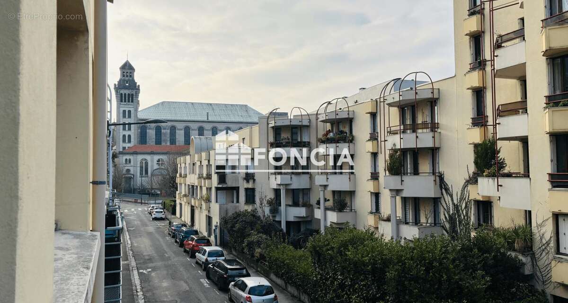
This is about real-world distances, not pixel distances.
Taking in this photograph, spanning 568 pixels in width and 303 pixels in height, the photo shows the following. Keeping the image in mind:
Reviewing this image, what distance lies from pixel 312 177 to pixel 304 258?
11391mm

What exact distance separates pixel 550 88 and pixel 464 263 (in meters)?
6.14

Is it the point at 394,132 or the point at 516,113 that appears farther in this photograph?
the point at 394,132

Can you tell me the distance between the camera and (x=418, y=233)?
66.4ft

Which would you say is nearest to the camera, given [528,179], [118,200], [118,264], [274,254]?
[118,264]

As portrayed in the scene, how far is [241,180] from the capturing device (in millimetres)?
37344

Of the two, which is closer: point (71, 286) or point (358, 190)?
point (71, 286)

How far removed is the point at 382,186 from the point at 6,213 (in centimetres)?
2480

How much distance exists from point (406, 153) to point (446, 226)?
4.78 m

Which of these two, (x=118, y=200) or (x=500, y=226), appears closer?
(x=500, y=226)

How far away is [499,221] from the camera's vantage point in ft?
57.2

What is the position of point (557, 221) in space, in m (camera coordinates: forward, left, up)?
(13.13, -8.38, -2.15)

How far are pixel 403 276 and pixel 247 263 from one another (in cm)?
1734

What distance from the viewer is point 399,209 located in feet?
76.8

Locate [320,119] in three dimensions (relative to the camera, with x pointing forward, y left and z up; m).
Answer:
(30.05, -2.54, 2.27)

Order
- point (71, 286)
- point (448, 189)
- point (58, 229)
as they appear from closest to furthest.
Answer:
point (71, 286) < point (58, 229) < point (448, 189)

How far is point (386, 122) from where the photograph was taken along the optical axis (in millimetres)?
24516

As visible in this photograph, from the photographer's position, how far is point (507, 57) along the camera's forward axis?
14.9 meters

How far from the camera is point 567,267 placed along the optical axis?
495 inches

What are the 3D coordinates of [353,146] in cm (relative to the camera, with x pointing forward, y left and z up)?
(2778, -452, 32)

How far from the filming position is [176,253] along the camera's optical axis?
3450 cm

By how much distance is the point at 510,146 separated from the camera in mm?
17094

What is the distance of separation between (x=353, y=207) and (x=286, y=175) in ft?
20.8
